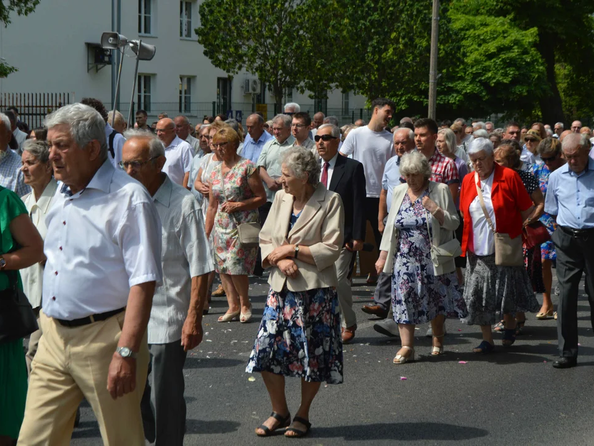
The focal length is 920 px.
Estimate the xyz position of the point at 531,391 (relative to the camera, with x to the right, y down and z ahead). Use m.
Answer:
(1.81, 1.30, 7.08)

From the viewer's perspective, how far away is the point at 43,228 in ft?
20.0

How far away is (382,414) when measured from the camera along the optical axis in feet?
21.0

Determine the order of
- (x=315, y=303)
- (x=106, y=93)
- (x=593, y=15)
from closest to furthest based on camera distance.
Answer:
(x=315, y=303)
(x=106, y=93)
(x=593, y=15)

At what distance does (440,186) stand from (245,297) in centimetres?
267

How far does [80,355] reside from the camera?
12.7ft

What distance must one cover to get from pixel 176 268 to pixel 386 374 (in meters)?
3.12

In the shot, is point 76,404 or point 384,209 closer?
point 76,404

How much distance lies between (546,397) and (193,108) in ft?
119

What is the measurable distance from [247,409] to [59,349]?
2765mm

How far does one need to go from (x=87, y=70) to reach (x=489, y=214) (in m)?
30.8

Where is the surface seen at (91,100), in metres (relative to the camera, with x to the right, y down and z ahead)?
(-1.99, -1.19, 8.89)

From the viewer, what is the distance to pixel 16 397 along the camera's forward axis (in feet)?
16.5

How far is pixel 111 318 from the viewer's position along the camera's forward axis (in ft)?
12.8

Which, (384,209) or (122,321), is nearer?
(122,321)

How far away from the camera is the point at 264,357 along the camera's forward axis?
5835 mm

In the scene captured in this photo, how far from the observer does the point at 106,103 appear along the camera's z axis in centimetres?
3795

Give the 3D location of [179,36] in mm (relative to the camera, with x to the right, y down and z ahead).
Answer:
(-5201, -8204, 40547)

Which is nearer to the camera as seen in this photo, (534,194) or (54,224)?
(54,224)

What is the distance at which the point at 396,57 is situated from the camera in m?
34.2

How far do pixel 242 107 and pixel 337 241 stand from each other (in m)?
38.7

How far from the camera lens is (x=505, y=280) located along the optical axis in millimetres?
8310

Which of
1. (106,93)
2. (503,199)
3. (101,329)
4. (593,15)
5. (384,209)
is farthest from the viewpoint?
(593,15)
